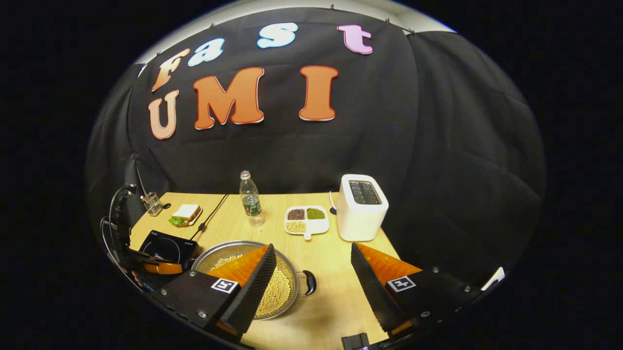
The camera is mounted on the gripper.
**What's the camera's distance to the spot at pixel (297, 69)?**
48.2 centimetres

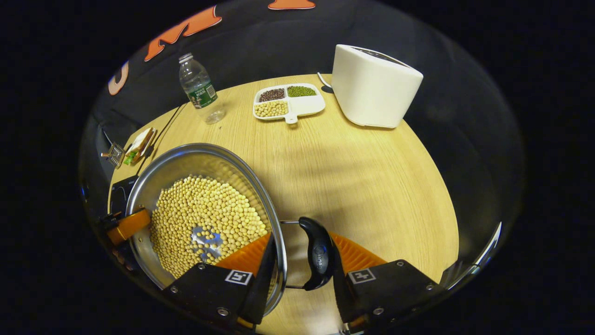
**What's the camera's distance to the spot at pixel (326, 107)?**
31.5 centimetres

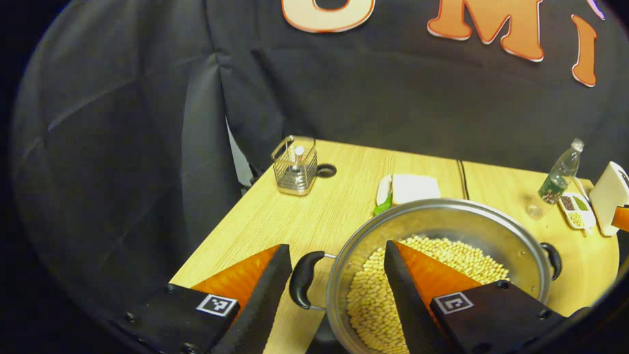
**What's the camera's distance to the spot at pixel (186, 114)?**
52.0 centimetres

